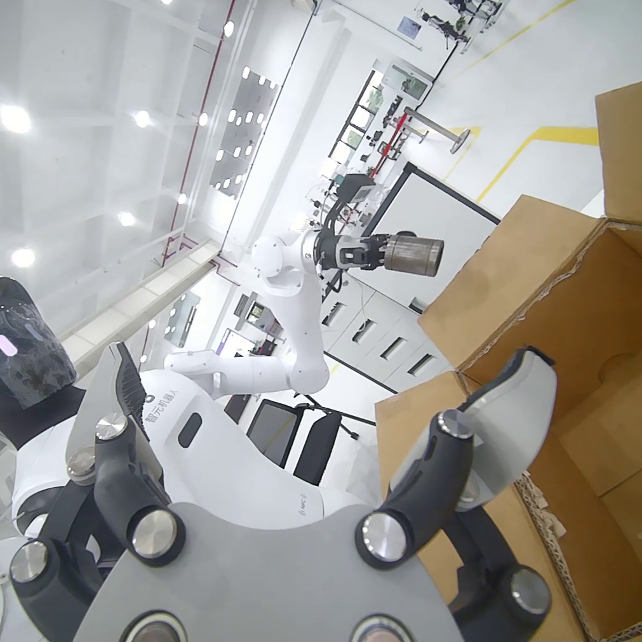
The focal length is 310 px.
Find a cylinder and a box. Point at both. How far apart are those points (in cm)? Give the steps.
Cylinder: pixel (410, 254), depth ~ 43.5 cm
Box: pixel (596, 293), depth ~ 32.2 cm
Gap across the image ~ 16.9 cm
Depth gap = 43.5 - 32.2 = 11.3 cm
Distance = sqrt(gap across the image**2 + depth gap**2) = sqrt(16.9**2 + 11.3**2) = 20.3 cm
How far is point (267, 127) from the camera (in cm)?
531.8
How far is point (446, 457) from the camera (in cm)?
7.4
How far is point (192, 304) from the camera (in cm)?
607.3
